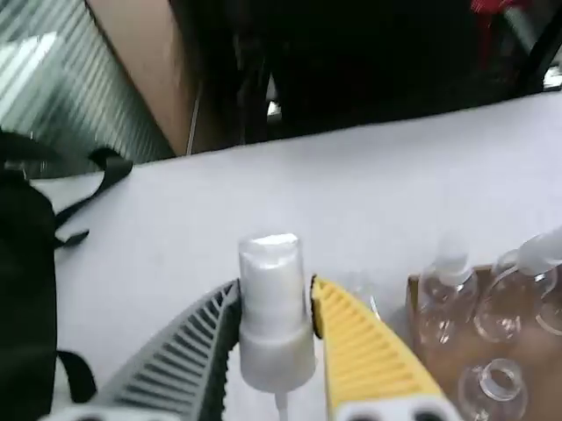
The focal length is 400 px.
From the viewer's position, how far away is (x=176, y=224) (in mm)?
427

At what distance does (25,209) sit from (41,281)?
86mm

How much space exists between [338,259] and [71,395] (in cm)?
26.7

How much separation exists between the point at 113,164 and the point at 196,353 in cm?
41.8

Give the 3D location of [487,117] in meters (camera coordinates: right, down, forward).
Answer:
(0.239, -0.101, 0.447)

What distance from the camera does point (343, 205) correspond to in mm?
416

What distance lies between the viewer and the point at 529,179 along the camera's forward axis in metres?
0.40

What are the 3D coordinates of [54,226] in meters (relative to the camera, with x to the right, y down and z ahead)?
(-0.242, 0.021, 0.439)

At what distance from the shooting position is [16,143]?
448 millimetres

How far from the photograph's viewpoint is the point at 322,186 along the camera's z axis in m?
0.43

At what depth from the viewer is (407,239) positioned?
1.277 feet

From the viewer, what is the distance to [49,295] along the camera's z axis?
0.40 meters

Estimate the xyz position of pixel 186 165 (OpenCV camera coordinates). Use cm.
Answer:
(-10.3, -5.0, 46.7)

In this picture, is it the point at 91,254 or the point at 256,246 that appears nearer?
the point at 256,246

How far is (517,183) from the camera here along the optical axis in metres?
0.40

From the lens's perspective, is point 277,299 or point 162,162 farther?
point 162,162

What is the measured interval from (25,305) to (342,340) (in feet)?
1.27

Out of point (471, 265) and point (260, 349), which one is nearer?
point (260, 349)

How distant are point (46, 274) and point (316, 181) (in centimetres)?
29.6

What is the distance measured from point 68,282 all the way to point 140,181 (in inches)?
5.21

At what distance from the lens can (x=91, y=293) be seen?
0.40 meters
